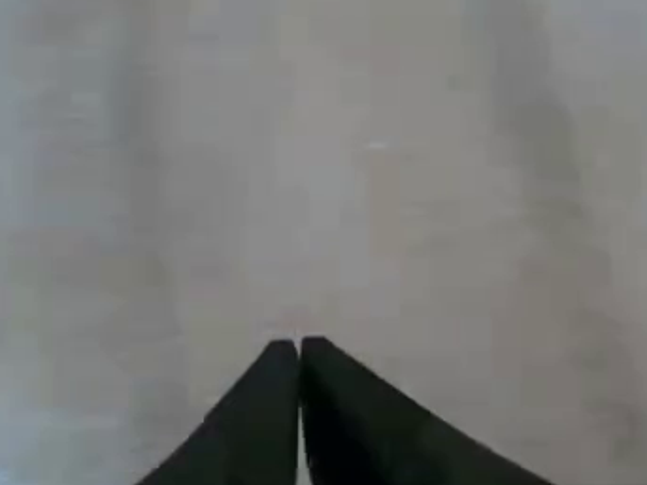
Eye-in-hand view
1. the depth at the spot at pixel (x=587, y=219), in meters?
0.166 m
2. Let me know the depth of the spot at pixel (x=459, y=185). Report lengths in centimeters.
17.0 cm
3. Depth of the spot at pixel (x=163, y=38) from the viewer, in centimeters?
18.5 cm
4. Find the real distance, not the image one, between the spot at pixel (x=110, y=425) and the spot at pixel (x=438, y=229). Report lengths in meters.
0.101 m
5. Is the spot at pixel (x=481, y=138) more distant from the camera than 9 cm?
yes
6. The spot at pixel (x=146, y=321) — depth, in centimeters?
16.2 cm
